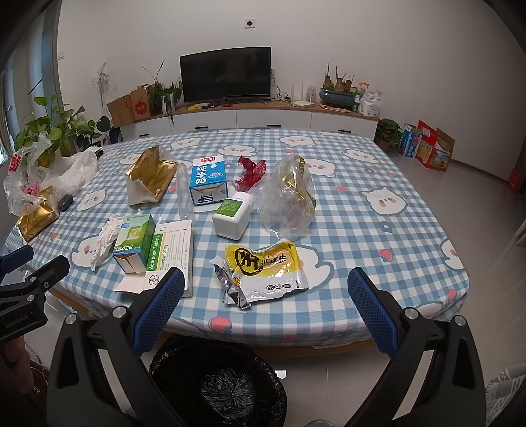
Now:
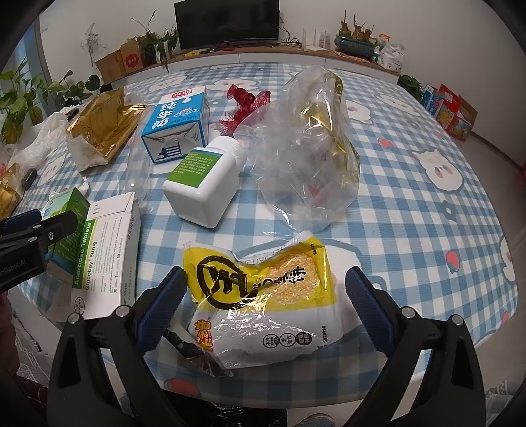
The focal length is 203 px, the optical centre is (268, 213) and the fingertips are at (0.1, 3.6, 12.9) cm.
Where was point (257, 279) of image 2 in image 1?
[262, 259]
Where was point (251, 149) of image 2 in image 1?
[256, 199]
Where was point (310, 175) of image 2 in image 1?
[288, 211]
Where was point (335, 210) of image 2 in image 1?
[302, 229]
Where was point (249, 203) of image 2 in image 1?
[256, 228]
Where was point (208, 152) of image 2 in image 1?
[235, 200]
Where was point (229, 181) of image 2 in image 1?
[246, 216]
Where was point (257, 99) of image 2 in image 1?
[257, 165]
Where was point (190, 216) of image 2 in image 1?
[225, 233]
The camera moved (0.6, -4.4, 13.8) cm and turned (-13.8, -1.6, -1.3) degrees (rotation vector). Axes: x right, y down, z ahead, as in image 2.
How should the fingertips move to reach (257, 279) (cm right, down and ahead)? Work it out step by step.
In image 1: (262, 259)
Lens distortion: small
With the camera's turn undone = (262, 259) rotated by (13.8, 1.6, 1.3) degrees = (267, 209)
Parallax in y = 209 - 279 = -70 px
Pixels from centre = 209 - 213 = -4 px
Depth = (focal length * move down - pixels from centre * move ahead) / parallax = (203 * (-4.4) - (-4) * 13.8) / (-70) = (-893.2 - (-55.2)) / (-70) = -838 / (-70) = 12.0 cm
Right of the camera = (x - centre x) * depth / focal length = (257 - 268) * 12.0 / 203 = -0.7 cm
Down from the camera = (y - centre y) * depth / focal length = (279 - 213) * 12.0 / 203 = 3.9 cm
From the fingertips = (right, down, depth) - fingertips = (-0.7, 3.9, 12.0) - (0.1, 3.6, 12.9) = (-0.8, 0.3, -0.9) cm
Between the fingers? yes
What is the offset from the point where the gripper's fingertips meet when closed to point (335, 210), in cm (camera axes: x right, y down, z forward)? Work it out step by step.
In image 1: (302, 229)
Lens distortion: small
With the camera's turn undone = (302, 229) rotated by (13.8, 1.6, 1.3) degrees = (308, 181)
Parallax in y = 181 - 210 = -29 px
Pixels from centre = 181 - 213 = -32 px
Depth = (focal length * move down - pixels from centre * move ahead) / parallax = (203 * (-4.4) - (-32) * 13.8) / (-29) = (-893.2 - (-441.6)) / (-29) = -451.6 / (-29) = 15.6 cm
Right of the camera ~ 5.4 cm
Down from the camera ~ -0.3 cm
From the fingertips = (right, down, depth) - fingertips = (5.4, -0.3, 15.6) - (0.1, 3.6, 12.9) = (5.3, -3.9, 2.7) cm
Between the fingers? no
